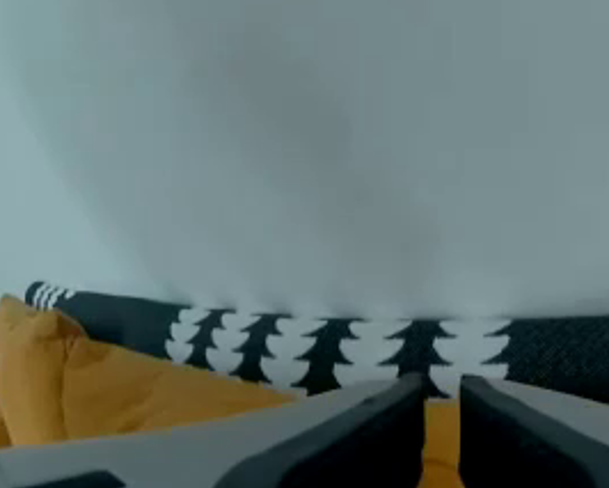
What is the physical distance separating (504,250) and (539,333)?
0.189 feet

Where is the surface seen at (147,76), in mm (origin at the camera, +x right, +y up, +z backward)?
(-102, 98, -207)

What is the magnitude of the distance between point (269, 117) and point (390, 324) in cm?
14.8

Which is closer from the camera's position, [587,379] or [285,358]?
[587,379]

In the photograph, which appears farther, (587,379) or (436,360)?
(436,360)

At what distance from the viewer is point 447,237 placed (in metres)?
0.168

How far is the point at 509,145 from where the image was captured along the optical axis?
126mm

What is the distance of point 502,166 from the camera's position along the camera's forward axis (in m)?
0.133

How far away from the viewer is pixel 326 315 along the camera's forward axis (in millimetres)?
259

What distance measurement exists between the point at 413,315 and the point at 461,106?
135 mm

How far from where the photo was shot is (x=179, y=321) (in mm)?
353

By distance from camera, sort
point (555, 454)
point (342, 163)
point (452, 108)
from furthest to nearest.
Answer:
point (342, 163)
point (452, 108)
point (555, 454)

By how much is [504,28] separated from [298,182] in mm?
131

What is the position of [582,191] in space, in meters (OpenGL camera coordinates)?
(0.121, 0.022, -0.118)

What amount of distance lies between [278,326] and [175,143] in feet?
0.493

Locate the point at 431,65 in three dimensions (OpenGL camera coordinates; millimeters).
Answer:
(48, 74, -124)

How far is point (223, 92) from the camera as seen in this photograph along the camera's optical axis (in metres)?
0.186

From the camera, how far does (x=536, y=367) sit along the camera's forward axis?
0.156 m

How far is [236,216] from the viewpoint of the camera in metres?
0.238

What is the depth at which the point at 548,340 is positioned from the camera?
0.518ft

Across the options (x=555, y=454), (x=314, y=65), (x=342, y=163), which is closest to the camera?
(x=555, y=454)

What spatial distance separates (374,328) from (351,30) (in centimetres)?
17.9
